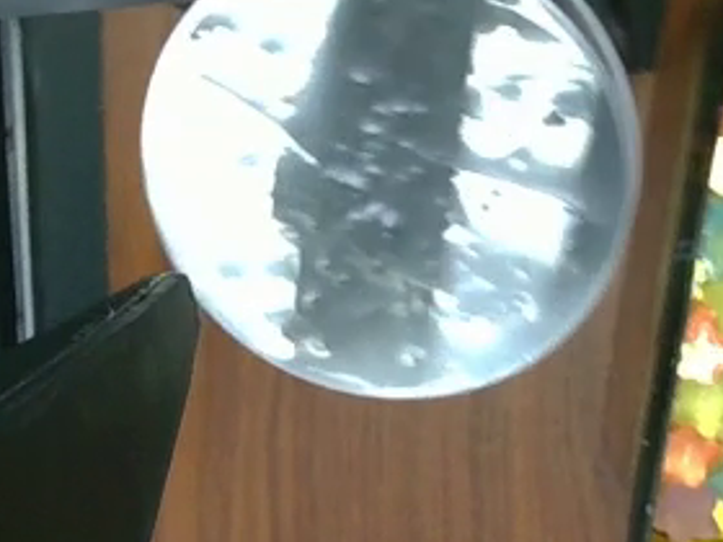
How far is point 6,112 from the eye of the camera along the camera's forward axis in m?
0.30

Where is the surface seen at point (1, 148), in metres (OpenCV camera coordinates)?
(-0.104, -0.036, 0.308)

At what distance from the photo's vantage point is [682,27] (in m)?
0.24

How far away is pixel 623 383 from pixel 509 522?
6.1 centimetres

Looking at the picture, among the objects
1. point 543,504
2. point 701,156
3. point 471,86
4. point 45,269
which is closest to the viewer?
point 471,86

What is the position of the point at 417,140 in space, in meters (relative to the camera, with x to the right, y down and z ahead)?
(0.009, -0.022, 0.168)

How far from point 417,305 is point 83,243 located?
0.582 ft

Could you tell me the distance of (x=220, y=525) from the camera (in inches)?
13.51

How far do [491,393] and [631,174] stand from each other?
147mm

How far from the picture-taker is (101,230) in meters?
0.32

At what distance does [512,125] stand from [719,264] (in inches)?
4.65

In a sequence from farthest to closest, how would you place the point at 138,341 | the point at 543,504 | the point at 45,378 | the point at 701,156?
the point at 543,504 → the point at 701,156 → the point at 138,341 → the point at 45,378

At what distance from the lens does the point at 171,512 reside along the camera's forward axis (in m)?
0.35

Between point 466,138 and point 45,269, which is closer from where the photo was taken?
point 466,138

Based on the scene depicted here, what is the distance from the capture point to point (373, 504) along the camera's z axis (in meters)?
0.33

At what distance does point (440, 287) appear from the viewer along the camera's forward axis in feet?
0.58

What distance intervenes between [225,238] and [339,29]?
43 mm

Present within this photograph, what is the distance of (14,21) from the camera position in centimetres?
29.5

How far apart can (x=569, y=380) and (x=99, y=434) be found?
19.1 cm

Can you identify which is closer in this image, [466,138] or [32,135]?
[466,138]

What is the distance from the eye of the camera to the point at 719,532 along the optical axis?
289 millimetres

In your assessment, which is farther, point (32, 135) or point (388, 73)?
point (32, 135)

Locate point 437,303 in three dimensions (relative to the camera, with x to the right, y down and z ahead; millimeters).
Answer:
(14, 5, 179)
